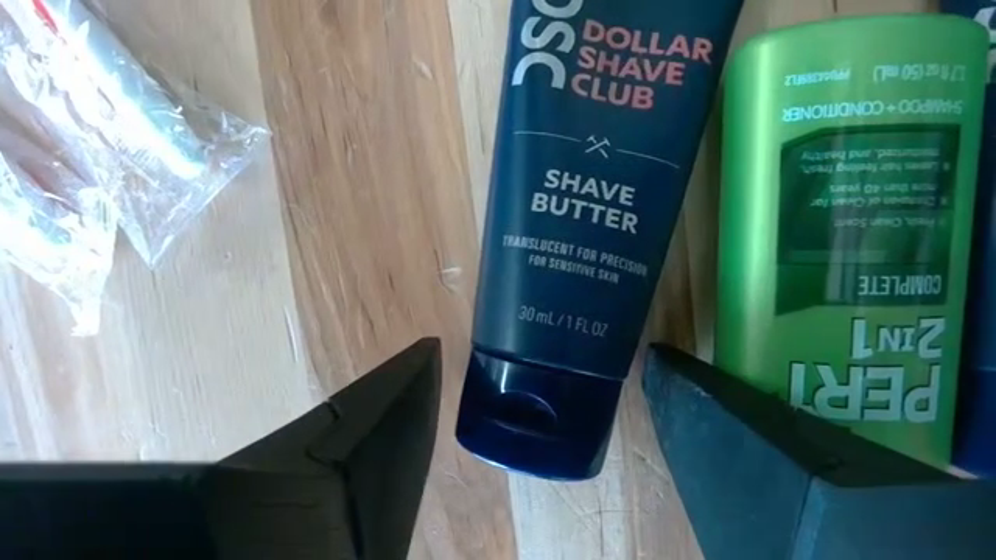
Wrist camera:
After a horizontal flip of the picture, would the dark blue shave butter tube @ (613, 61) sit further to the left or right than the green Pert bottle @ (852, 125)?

right

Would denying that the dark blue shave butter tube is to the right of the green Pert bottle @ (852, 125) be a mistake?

no

